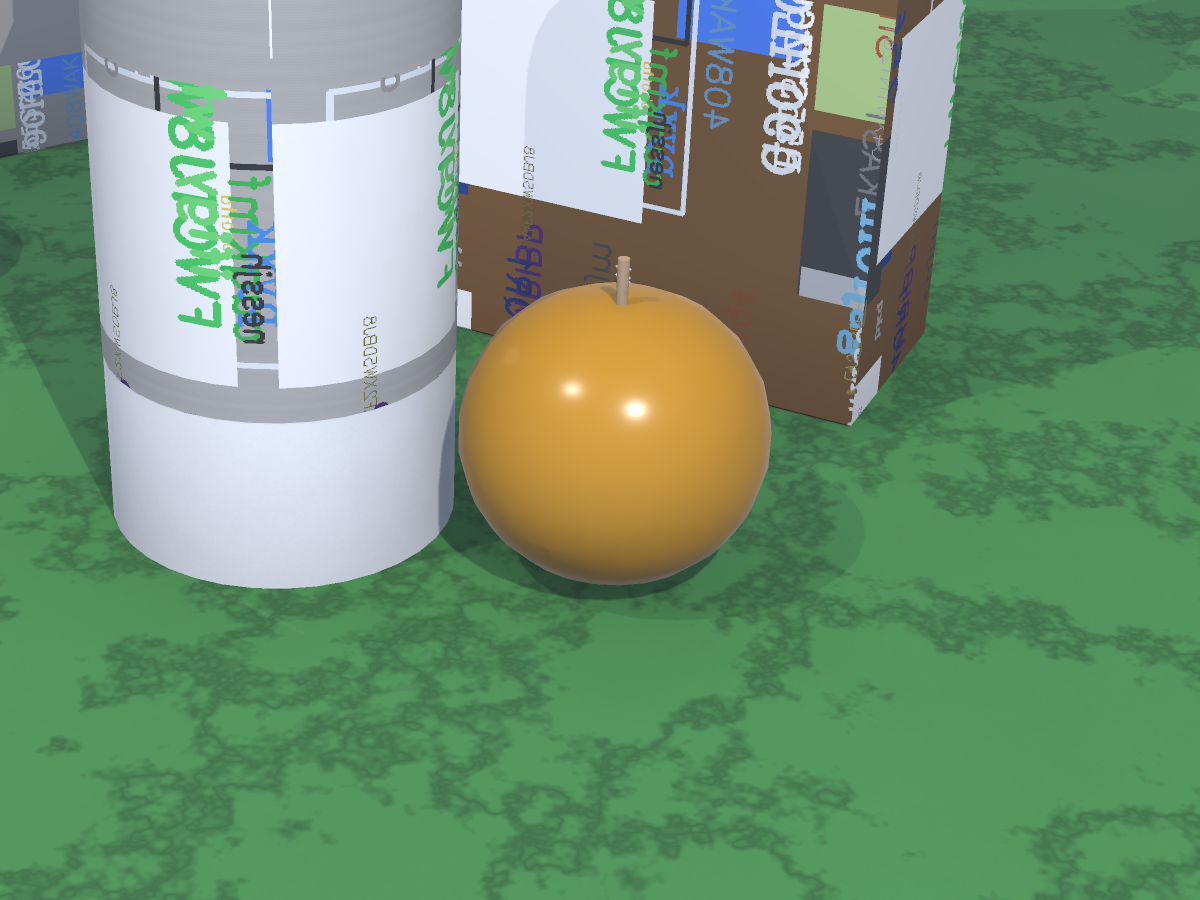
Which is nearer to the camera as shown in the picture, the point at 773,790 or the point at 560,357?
the point at 773,790

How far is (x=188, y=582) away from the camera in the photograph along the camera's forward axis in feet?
1.624

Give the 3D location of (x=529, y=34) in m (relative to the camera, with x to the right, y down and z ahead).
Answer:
(-0.017, -0.099, 0.557)

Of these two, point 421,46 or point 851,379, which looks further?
point 851,379

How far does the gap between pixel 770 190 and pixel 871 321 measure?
0.134 ft

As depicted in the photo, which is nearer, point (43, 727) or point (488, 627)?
point (43, 727)

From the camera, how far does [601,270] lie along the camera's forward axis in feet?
1.893

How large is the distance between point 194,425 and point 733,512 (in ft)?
0.367

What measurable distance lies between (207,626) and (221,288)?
0.071 metres

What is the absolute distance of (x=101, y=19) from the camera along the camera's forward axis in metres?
0.447

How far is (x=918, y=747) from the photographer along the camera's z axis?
17.94 inches

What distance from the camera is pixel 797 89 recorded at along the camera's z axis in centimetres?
53.3

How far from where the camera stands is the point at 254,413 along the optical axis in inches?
18.64

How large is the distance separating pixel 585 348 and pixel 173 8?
0.343 feet

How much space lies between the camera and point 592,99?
55.7 cm

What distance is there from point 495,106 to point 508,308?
0.054 meters

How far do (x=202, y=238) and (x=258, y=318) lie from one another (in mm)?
19

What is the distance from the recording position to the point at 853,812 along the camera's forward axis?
437 millimetres

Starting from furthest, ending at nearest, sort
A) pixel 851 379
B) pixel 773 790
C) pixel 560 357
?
pixel 851 379 > pixel 560 357 > pixel 773 790

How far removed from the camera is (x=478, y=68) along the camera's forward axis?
0.567 metres

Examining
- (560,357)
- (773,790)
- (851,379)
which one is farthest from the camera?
(851,379)

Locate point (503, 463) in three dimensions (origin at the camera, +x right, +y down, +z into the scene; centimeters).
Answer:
(-2.0, 0.3, 47.4)

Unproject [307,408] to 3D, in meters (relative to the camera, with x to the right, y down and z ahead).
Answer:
(-0.059, -0.008, 0.474)
